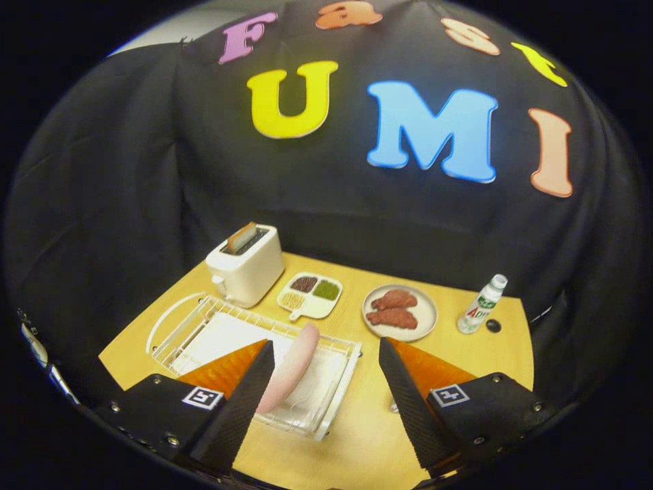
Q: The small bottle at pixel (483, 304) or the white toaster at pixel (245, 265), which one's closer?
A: the small bottle
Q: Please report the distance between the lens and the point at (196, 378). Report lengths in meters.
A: 0.077 m
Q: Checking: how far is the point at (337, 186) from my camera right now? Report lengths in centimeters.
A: 62.5 cm
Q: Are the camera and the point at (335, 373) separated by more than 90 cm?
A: no
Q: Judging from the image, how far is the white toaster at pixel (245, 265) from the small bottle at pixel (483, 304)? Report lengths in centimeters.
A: 55.7 cm
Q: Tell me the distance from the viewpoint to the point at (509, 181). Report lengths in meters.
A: 0.416 m
